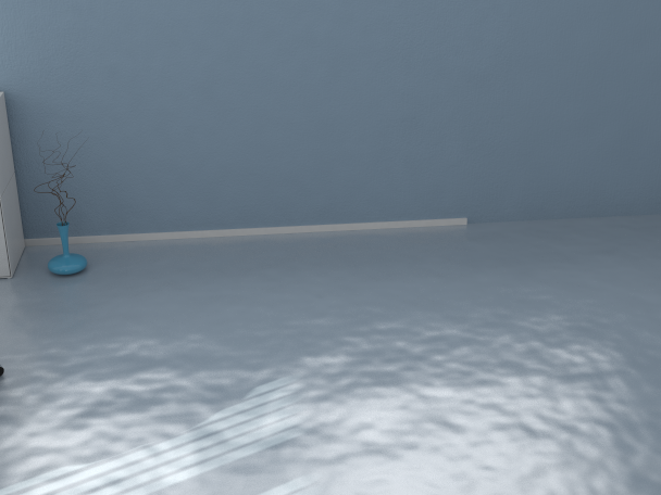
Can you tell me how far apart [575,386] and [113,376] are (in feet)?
8.36

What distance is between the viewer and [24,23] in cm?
642

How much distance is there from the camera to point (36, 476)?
180 inches

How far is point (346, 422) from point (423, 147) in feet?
9.12

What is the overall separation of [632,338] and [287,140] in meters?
2.78

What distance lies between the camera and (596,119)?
7.20 m

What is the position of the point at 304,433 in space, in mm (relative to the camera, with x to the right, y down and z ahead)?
(-128, 938, 4874)

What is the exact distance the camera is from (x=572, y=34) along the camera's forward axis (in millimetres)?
6909

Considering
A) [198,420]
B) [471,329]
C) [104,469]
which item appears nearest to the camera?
[104,469]

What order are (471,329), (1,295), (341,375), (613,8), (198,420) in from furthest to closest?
(613,8) → (1,295) → (471,329) → (341,375) → (198,420)

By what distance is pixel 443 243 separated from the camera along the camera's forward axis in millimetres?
7061

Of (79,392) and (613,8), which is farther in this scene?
(613,8)

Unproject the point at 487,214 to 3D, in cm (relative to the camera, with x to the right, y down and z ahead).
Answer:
(121, -26, 740)

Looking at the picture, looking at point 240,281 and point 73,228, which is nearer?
point 240,281

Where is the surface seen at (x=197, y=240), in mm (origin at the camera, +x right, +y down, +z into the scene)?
(-978, -53, 7124)

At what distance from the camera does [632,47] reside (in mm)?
7003

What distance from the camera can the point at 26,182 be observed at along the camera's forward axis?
686 centimetres

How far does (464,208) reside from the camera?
24.1 feet

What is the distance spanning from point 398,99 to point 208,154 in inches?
56.2

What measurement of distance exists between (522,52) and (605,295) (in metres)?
1.89

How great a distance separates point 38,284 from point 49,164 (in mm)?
916

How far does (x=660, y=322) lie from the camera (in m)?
5.93

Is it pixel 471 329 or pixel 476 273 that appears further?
pixel 476 273
